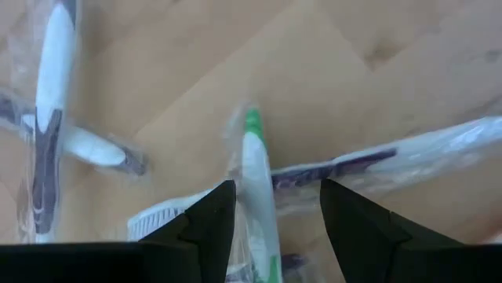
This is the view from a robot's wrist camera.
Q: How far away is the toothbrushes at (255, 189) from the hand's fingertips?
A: 11 mm
